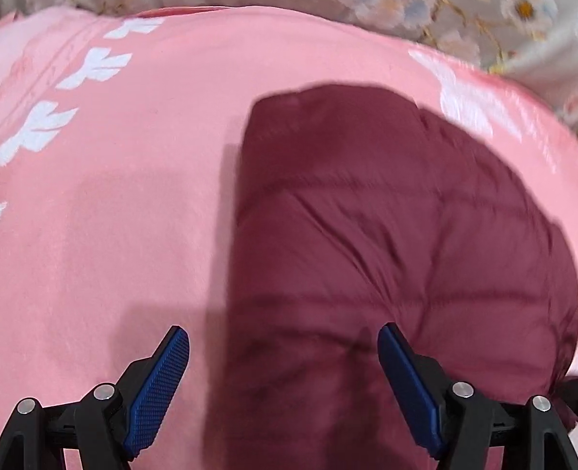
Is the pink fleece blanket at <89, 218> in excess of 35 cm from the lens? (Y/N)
N.
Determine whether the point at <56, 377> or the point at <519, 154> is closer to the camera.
Should be the point at <56, 377>.
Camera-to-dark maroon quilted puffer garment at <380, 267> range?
The dark maroon quilted puffer garment at <380, 267> sits about 14.9 cm away.
